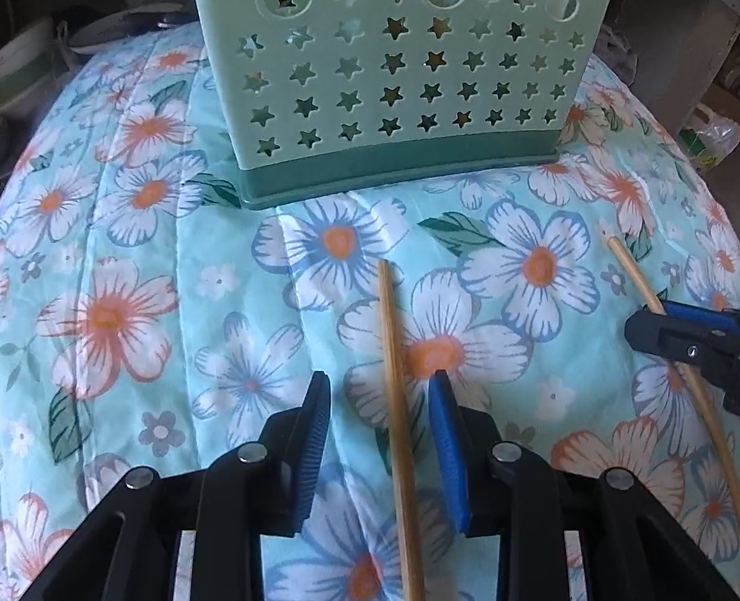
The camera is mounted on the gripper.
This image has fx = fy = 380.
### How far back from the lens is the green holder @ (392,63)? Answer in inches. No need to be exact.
The green holder @ (392,63) is at a depth of 5 in.

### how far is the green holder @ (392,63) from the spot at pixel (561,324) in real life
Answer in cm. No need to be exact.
distance from the spot at pixel (561,324) to the green holder @ (392,63) is roughly 13 cm

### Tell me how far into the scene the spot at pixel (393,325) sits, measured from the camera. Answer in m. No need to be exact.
From the viewpoint of this photo, the spot at pixel (393,325) is 0.14 m away.

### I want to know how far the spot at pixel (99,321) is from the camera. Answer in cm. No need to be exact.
Along the camera's viewing axis, the spot at pixel (99,321) is 13 cm out.

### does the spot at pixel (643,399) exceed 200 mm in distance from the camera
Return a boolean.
False

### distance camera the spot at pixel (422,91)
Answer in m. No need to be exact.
From the viewpoint of this photo, the spot at pixel (422,91) is 0.15 m away.

